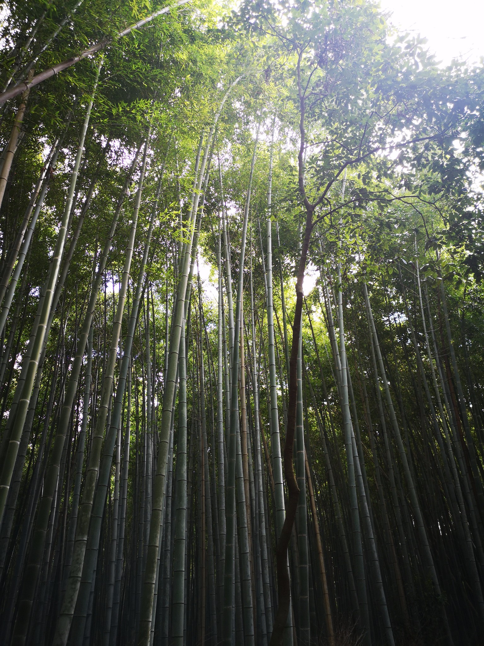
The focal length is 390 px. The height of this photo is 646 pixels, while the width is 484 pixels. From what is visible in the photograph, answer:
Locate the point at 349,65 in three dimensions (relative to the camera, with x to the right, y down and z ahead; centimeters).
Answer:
(65, -155, 235)

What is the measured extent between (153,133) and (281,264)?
88.0 inches

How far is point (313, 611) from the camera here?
14.5ft

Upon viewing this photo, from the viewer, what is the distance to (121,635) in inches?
193

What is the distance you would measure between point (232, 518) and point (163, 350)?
4.53 metres

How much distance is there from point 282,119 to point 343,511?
5.44m

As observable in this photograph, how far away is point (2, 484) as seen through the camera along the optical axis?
7.21 feet

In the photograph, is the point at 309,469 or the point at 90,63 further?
the point at 309,469

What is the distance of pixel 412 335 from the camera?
521 centimetres

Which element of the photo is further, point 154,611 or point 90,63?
point 90,63

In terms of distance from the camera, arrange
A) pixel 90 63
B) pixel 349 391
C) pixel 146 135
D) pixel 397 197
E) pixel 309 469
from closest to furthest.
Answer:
pixel 397 197, pixel 90 63, pixel 146 135, pixel 309 469, pixel 349 391

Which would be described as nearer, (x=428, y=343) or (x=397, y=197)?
(x=397, y=197)

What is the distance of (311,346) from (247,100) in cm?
413

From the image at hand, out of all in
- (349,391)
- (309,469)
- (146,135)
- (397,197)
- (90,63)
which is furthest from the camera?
(349,391)

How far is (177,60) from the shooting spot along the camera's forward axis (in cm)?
378

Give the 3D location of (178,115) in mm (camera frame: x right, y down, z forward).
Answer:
(-617, -2013, 3785)

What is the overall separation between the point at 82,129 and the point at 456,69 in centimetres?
272

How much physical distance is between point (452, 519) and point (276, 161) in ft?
16.1

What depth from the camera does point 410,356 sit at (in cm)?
610

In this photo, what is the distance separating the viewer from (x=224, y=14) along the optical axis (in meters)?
4.04

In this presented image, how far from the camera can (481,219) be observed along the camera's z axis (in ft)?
7.61

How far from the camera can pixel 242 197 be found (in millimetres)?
5137

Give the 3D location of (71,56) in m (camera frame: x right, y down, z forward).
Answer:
(-1.15, -1.79, 2.62)
